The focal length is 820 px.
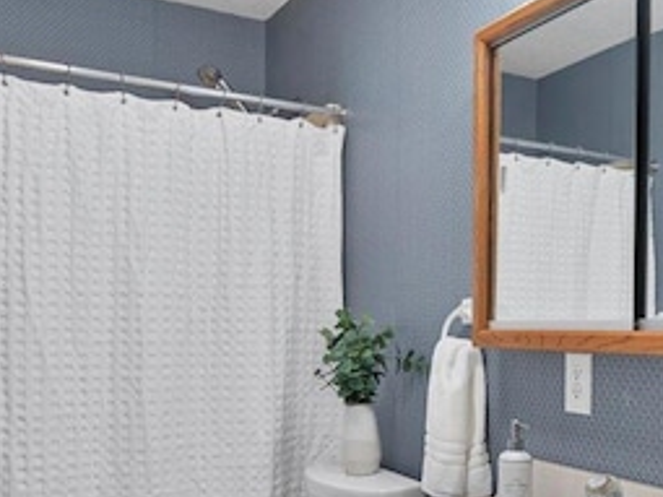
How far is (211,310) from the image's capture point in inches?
104

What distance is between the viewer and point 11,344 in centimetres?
243

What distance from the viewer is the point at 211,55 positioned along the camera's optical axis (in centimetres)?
351

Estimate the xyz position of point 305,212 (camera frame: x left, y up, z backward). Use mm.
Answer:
(72, 114, -2808)

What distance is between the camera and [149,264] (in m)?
2.60

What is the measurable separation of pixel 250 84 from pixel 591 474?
246cm

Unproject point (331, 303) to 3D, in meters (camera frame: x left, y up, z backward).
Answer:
(-0.01, -0.19, -2.79)

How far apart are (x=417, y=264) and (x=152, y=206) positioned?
2.77 ft

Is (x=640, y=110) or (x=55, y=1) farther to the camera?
(x=55, y=1)

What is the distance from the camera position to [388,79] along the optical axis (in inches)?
99.8

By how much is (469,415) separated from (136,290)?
117cm

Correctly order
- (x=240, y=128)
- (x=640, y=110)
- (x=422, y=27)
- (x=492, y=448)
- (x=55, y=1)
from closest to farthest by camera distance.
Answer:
(x=640, y=110) → (x=492, y=448) → (x=422, y=27) → (x=240, y=128) → (x=55, y=1)

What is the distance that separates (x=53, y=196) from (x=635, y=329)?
1.74 meters

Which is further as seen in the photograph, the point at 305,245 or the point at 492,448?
the point at 305,245

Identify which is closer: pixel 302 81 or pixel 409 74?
pixel 409 74

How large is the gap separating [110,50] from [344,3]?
996 mm

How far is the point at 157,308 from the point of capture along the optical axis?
8.51ft

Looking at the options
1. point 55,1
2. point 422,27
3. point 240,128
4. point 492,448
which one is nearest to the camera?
point 492,448

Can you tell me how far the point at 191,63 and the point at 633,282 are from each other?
2.42 metres

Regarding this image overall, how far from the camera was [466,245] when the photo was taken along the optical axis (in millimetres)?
2073

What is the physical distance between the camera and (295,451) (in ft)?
8.93

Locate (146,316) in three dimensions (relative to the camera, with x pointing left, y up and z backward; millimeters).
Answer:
(538, -212, -2578)

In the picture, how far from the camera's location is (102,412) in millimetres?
2507
